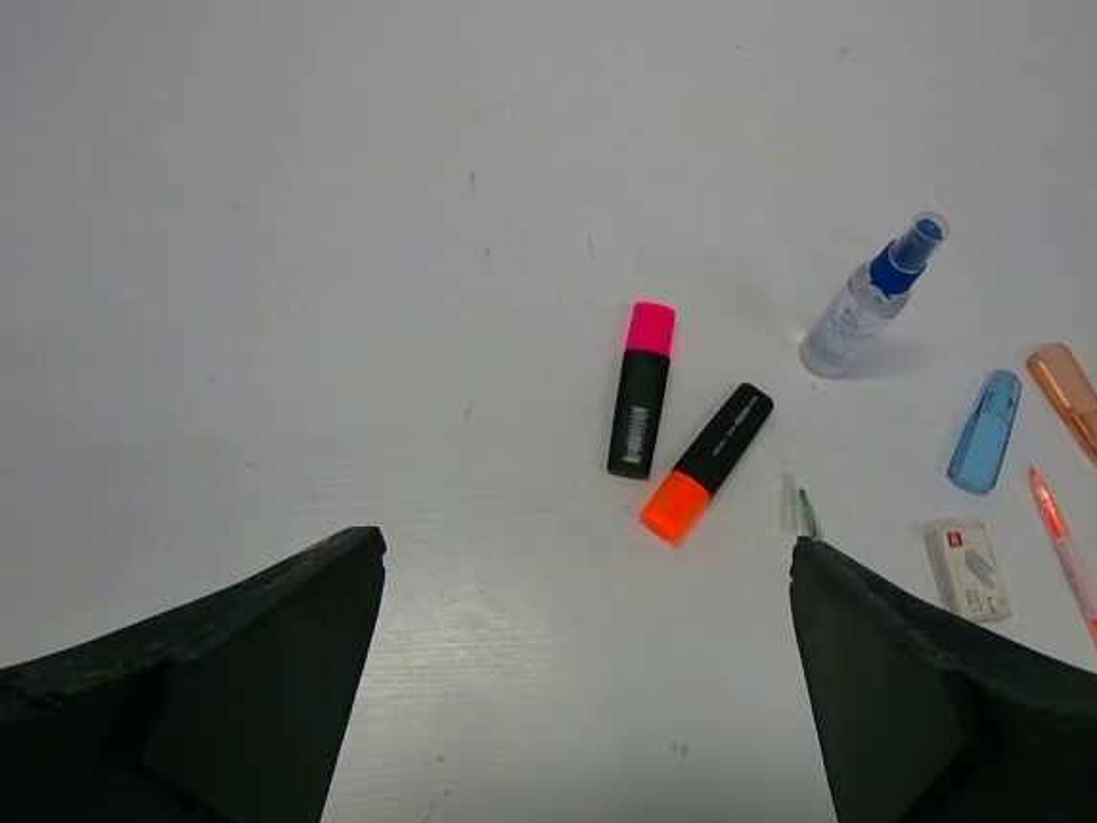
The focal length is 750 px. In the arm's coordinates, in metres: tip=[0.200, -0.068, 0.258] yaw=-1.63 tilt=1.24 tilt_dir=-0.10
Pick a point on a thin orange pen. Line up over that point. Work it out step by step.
Thin orange pen: at (1065, 550)
Spot straight below the gripper: (534, 669)
Error right in the picture ~ 0.304 m
Error up in the picture ~ 0.074 m
Picture right, in the arm's axes = (cos(yaw), sin(yaw)) = (cos(-1.63), sin(-1.63)) = (-0.059, -0.998)
Picture up, in the arm's axes = (-sin(yaw), cos(yaw)) = (0.998, -0.059)
Move = error right * picture right + error up * picture up = 0.304 * (-0.059, -0.998) + 0.074 * (0.998, -0.059) = (0.056, -0.308) m
New position = tip + move = (0.200, -0.068) + (0.056, -0.308) = (0.256, -0.376) m
Length of the move = sqrt(0.056**2 + (-0.308)**2) = 0.313 m
Lined up already (within 0.02 m)? 0.313 >= 0.02, so no
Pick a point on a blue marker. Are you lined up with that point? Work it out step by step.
Blue marker: at (981, 450)
Spot straight below the gripper: (534, 669)
Error right in the picture ~ 0.254 m
Error up in the picture ~ 0.129 m
Picture right, in the arm's axes = (cos(yaw), sin(yaw)) = (cos(-1.63), sin(-1.63)) = (-0.059, -0.998)
Picture up, in the arm's axes = (-sin(yaw), cos(yaw)) = (0.998, -0.059)
Move = error right * picture right + error up * picture up = 0.254 * (-0.059, -0.998) + 0.129 * (0.998, -0.059) = (0.114, -0.261) m
New position = tip + move = (0.200, -0.068) + (0.114, -0.261) = (0.314, -0.329) m
Length of the move = sqrt(0.114**2 + (-0.261)**2) = 0.285 m
Lined up (within 0.02 m)? 0.285 >= 0.02, so no
